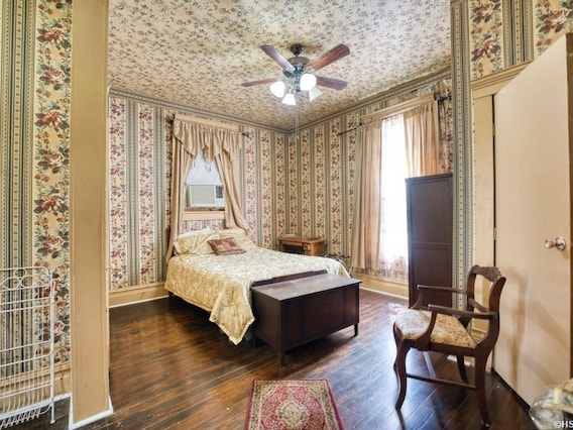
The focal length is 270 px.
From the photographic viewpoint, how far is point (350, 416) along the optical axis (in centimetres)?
158

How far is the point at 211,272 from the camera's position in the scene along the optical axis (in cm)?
280

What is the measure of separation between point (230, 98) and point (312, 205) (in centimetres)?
233

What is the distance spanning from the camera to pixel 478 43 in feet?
6.79

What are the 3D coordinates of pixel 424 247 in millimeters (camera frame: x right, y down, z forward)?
(1400, 336, 2825)

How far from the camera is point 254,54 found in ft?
9.40

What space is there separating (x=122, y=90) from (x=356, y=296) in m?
3.93

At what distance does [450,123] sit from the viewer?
3.35 m

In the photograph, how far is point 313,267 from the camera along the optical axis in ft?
9.78

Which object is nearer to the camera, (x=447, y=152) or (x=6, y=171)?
(x=6, y=171)

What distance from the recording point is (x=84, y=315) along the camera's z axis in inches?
58.1

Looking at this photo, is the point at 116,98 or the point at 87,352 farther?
the point at 116,98

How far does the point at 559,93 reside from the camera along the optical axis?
1.41 meters

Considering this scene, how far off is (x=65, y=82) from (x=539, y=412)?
2.92 m

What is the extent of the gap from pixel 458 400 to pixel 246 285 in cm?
166

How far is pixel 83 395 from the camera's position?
1.47 m

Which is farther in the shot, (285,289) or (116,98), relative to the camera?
(116,98)

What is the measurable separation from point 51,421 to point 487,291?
9.68ft

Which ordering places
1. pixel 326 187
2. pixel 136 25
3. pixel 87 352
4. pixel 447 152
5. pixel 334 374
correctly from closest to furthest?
pixel 87 352
pixel 334 374
pixel 136 25
pixel 447 152
pixel 326 187

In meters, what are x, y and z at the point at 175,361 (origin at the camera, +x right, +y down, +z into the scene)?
(-0.91, 1.20, 2.16)

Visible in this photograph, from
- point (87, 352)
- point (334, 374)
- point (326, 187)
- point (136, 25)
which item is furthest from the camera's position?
point (326, 187)

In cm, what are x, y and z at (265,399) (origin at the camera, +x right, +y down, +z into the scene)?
(-14, 117, 171)

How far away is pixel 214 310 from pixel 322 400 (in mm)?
1207
